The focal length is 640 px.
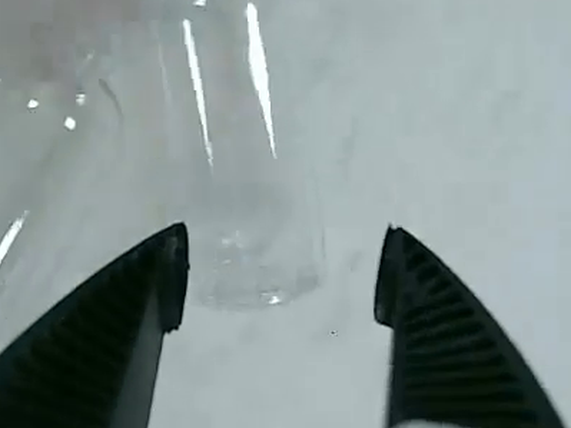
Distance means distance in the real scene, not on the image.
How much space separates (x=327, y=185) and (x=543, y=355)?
0.11m

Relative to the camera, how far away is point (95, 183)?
194 mm

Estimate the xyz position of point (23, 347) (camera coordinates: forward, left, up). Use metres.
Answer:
(0.098, 0.040, -0.020)

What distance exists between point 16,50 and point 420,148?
0.14 metres

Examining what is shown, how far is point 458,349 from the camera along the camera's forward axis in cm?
10.2

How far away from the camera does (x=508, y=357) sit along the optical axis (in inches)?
3.93

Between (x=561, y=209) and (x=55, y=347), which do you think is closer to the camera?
(x=55, y=347)

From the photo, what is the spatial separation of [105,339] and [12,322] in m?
0.11

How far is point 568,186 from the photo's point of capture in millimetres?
247

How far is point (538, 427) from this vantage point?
0.287 feet

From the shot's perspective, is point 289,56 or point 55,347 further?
point 289,56

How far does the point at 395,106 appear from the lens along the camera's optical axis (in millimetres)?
222

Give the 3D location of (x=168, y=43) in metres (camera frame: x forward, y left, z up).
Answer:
(0.197, 0.036, 0.053)

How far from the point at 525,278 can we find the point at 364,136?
0.272ft

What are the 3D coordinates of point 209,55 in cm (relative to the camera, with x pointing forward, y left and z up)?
(20.1, 2.4, 5.0)

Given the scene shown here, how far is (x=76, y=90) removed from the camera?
19.0 centimetres

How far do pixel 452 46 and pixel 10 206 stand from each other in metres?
0.16

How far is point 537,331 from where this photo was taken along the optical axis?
0.815ft

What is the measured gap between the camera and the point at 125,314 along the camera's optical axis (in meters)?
0.11

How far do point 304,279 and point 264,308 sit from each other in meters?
0.02
